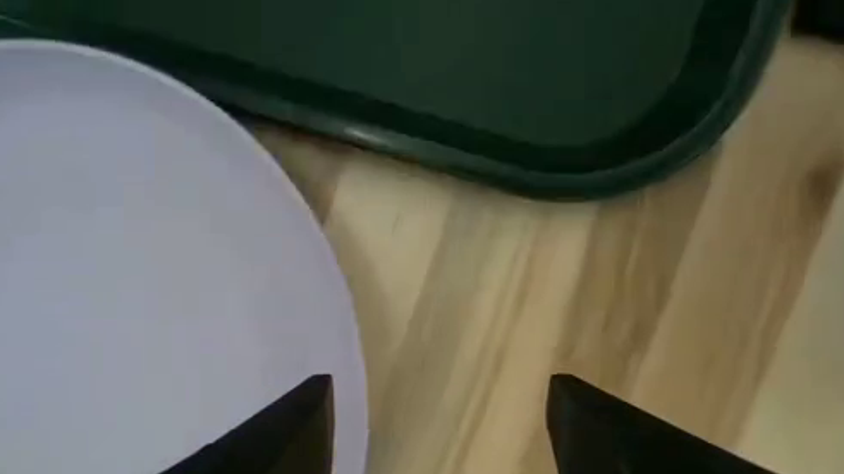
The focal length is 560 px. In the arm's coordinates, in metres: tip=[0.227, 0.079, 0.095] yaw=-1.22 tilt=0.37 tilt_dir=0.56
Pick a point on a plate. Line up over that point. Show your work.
Plate: pixel (67, 316)
Spot straight below the gripper: (446, 361)
Offset right in the picture ≈ -0.141 m
Offset up in the picture ≈ 0.016 m
Picture right, in the arm's axes = (cos(yaw), sin(yaw)) = (cos(-1.22), sin(-1.22)) = (0.344, -0.939)
Picture up, in the arm's axes = (-sin(yaw), cos(yaw)) = (0.939, 0.344)
Move = offset right · picture right + offset up · picture up = -0.141 · (0.344, -0.939) + 0.016 · (0.939, 0.344) = (-0.033, 0.138) m
Goal = tip + move = (0.227, 0.079) + (-0.033, 0.138) = (0.194, 0.217) m
Distance to move = √((-0.033)² + 0.138²) = 0.142 m
Lined up before moving (within 0.02 m)? 0.142 ≥ 0.02, so no
